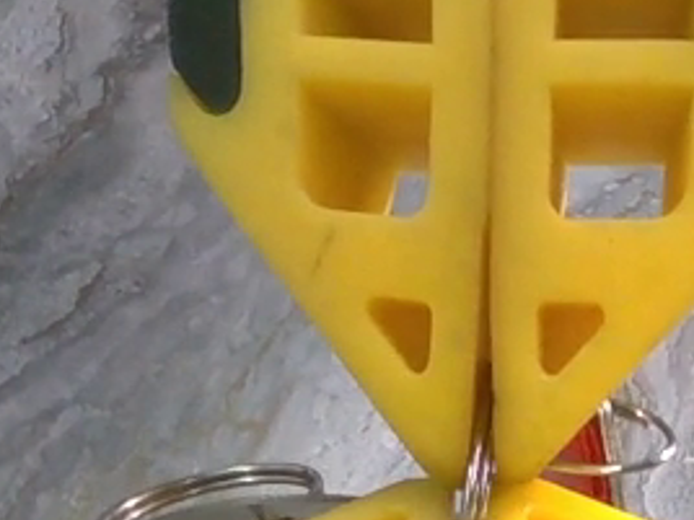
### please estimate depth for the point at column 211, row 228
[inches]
15.4

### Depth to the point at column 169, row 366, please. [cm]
34.9

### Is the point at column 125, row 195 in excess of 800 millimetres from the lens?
No

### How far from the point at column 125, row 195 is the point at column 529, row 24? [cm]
35.1

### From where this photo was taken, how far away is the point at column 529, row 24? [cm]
7.1

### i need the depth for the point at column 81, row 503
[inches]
12.5

